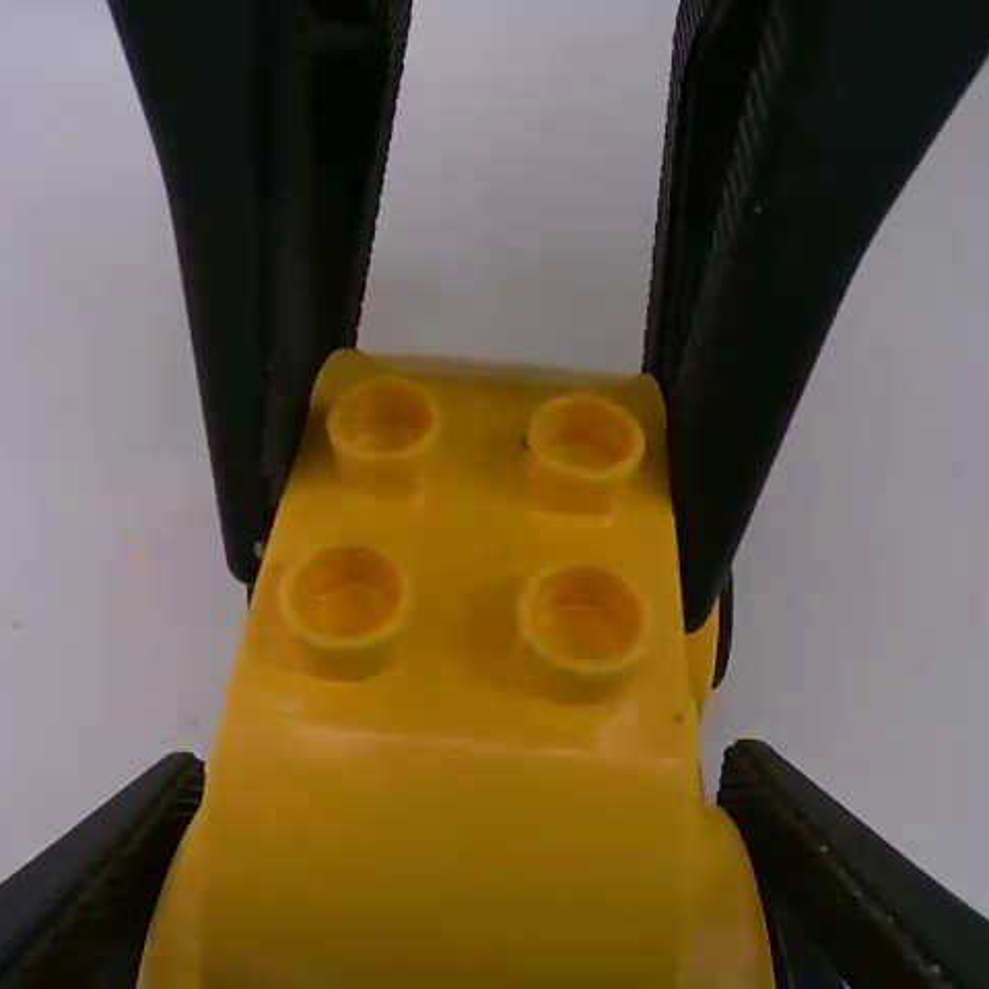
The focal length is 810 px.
Q1. How far must I translate sideways so my jaws align with the yellow block at (452, 798) in mm? No need to be exact. Just the number. Positive means right.
A1. -1

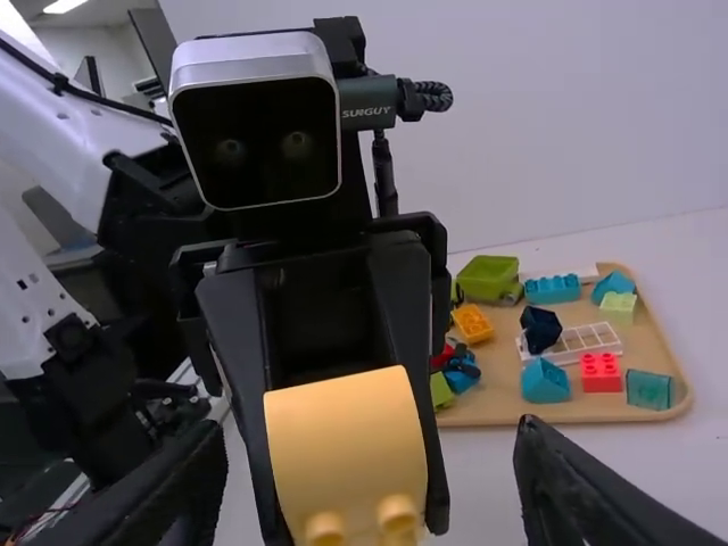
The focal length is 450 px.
Q2. How far must I translate sideways so my jaws align with the yellow block at (345, 435) in mm? No need to be exact. Just the number. Use signs: + is right.
A2. -5

